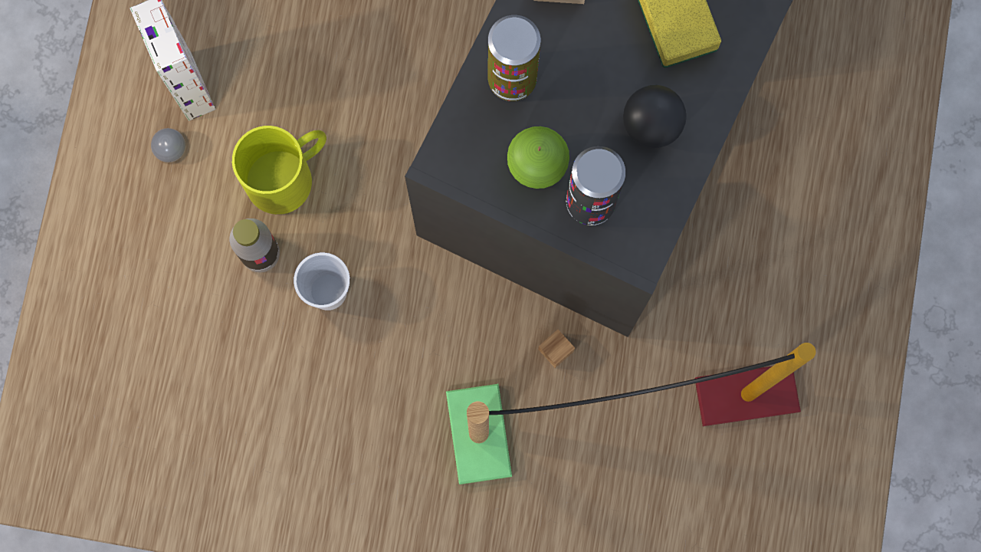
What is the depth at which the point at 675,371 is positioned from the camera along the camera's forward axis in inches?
80.00

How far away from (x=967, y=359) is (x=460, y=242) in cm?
130.3

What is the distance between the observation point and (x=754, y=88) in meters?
2.100

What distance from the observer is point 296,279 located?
197.4cm

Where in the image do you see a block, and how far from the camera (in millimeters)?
[556,348], 2005 millimeters

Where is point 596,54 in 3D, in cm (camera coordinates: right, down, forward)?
(11.6, -24.2, 179.0)

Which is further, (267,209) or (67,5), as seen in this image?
(67,5)

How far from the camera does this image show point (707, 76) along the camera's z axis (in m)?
1.786

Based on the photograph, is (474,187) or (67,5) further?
(67,5)

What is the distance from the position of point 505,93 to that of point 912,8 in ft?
2.167

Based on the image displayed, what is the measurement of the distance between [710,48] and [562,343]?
0.430m

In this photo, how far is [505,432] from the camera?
6.577 ft

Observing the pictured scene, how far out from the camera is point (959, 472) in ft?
9.431

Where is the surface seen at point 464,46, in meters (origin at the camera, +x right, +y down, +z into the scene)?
(-0.034, -0.294, 2.109)

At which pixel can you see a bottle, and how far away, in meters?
[254,244], 1.949 meters

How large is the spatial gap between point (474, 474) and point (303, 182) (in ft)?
1.354

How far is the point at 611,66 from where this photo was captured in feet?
5.865

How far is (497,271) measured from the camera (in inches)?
80.22

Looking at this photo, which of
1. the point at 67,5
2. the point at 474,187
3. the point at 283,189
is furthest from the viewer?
the point at 67,5
